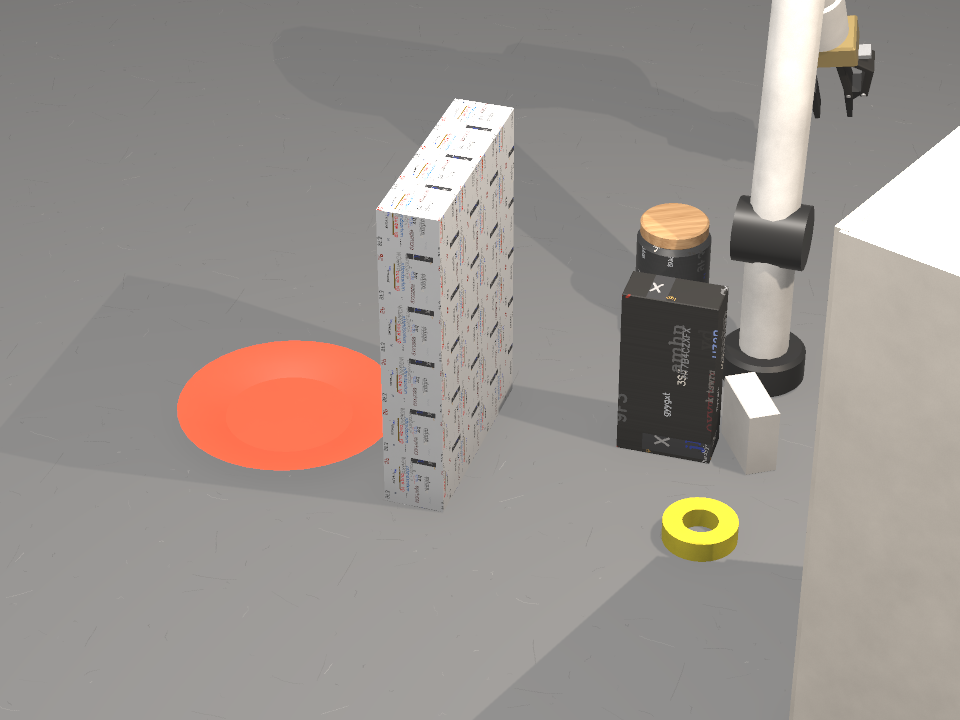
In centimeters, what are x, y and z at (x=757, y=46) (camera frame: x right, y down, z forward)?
(32.9, -37.1, 293.4)

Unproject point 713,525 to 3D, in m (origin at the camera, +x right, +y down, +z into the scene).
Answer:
(0.205, 0.145, 2.178)

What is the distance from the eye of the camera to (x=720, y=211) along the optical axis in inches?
103.38

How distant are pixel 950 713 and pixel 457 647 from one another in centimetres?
43.1

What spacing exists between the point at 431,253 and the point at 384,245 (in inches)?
1.63

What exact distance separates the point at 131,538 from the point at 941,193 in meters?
0.82

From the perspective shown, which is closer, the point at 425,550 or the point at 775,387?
the point at 425,550

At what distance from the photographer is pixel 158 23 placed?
2987 mm

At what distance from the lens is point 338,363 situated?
2374 mm

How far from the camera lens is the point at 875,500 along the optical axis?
1777mm

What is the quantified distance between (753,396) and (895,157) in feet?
1.91

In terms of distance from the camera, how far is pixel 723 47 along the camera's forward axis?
2.93m

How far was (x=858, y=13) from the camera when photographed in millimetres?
3004

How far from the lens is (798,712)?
1931 millimetres

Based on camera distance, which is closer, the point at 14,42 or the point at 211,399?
the point at 211,399

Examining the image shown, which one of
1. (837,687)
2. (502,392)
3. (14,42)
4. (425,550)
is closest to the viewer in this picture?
(837,687)

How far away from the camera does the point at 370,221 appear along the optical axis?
2.61 m

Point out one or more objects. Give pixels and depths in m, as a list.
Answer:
- plate (284,405): 2.332 m
- box (446,302): 2.093 m
